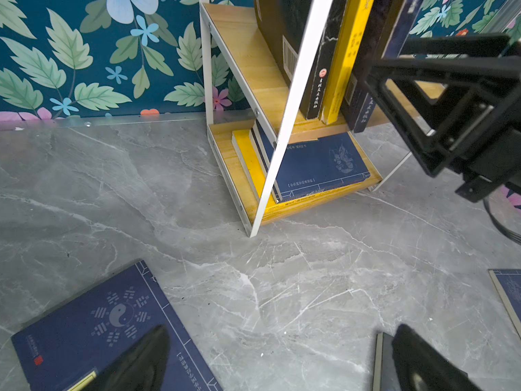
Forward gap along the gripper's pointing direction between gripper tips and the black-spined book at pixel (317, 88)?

Something like 0.146 m.

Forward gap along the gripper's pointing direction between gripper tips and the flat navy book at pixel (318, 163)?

Something like 0.311 m.

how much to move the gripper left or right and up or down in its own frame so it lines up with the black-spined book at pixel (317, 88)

You'd move 0.032 m right and 0.085 m up.

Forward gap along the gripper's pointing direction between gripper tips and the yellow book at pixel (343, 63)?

Something like 0.132 m.

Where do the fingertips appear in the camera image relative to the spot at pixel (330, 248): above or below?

In the camera image, the fingertips are below the spot at pixel (330, 248).

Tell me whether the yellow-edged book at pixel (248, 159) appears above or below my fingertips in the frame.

In the frame, the yellow-edged book at pixel (248, 159) is above the fingertips.

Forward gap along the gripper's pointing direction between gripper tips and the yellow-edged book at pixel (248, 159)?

Something like 0.301 m.

